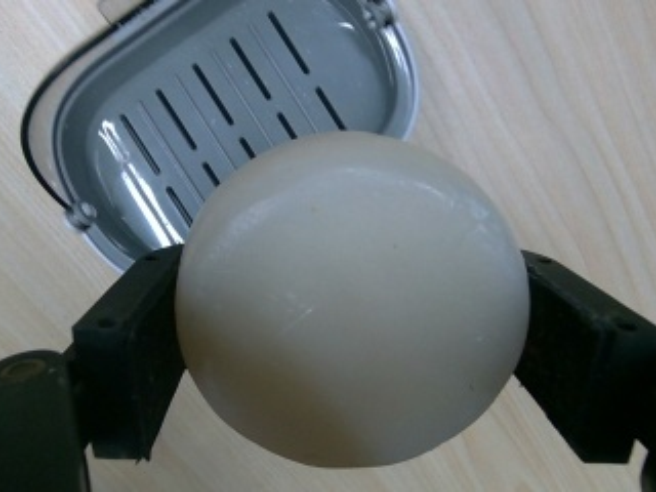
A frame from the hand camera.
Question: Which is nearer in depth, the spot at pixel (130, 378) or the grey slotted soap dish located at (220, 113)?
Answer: The spot at pixel (130, 378).

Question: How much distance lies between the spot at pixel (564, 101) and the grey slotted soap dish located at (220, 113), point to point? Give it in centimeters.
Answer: About 15.7 cm.

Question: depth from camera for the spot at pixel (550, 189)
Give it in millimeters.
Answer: About 222 mm.

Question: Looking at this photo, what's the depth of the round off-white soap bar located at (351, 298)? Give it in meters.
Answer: About 0.075 m.

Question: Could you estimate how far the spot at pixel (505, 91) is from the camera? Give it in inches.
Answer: About 8.1 in.

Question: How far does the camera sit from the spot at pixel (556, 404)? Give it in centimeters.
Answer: About 8.1 cm.

